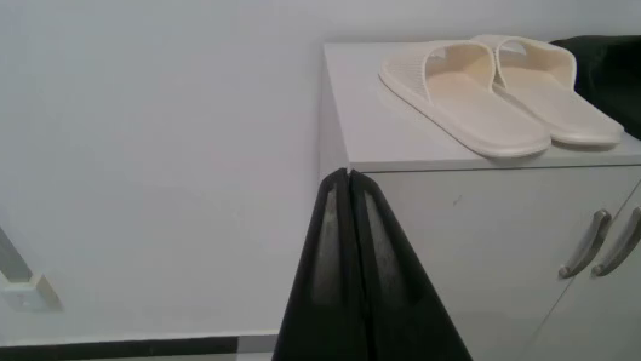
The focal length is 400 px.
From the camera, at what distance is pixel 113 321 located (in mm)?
903

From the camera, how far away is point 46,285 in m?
0.805

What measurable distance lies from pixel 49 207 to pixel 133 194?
0.517ft

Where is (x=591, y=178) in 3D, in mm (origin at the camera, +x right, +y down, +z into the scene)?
(255, -2, 370)

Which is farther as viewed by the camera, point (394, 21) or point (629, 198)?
point (394, 21)

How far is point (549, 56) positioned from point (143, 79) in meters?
0.535

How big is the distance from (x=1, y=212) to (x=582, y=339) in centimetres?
98.3

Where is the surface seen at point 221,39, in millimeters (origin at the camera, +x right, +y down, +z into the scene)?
(-142, -201, 572)

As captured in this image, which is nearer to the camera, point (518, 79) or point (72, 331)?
point (518, 79)

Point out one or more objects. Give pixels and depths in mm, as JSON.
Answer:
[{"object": "white slippers", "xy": [478, 101], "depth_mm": 393}]

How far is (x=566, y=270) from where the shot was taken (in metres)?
0.445

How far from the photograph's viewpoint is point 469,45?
0.413 meters

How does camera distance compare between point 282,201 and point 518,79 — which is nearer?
point 518,79

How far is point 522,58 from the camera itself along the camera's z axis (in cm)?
44.0

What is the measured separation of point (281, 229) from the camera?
775 mm

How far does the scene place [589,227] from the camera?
0.412 meters

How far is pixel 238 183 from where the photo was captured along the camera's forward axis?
703 mm

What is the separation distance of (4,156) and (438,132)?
2.232 ft
